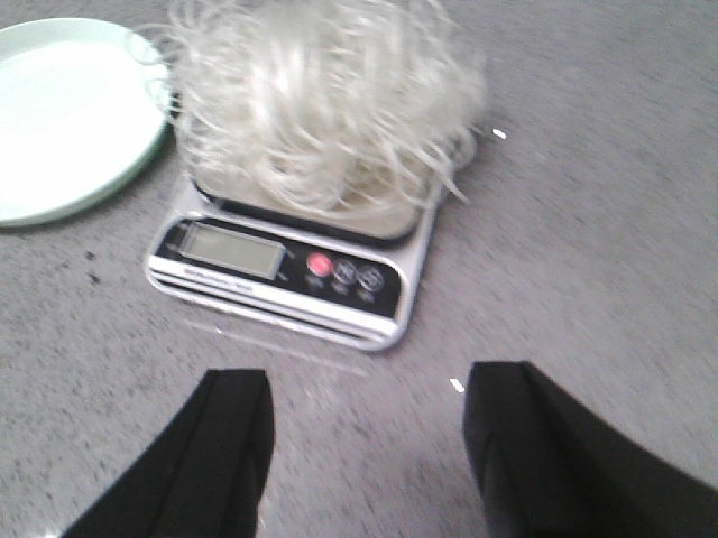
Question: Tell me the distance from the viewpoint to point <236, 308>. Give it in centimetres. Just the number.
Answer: 30.0

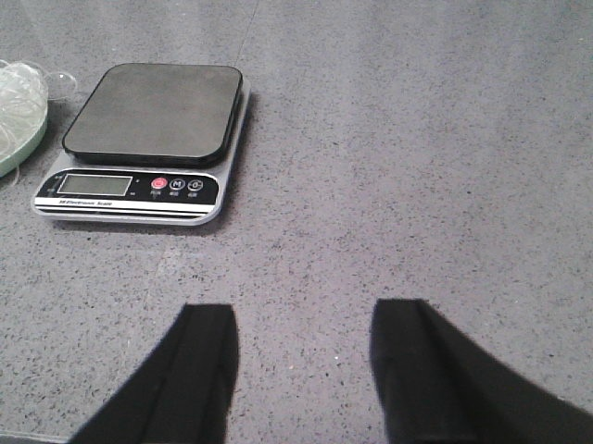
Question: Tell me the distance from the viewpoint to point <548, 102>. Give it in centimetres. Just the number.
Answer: 47.4

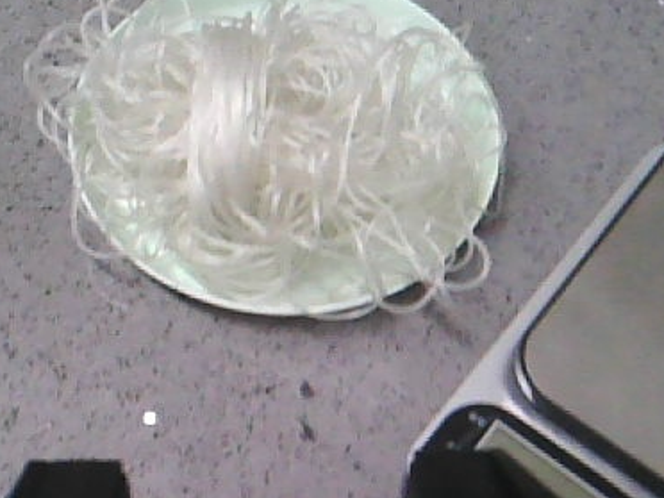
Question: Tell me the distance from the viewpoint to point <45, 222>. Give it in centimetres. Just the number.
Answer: 36.7

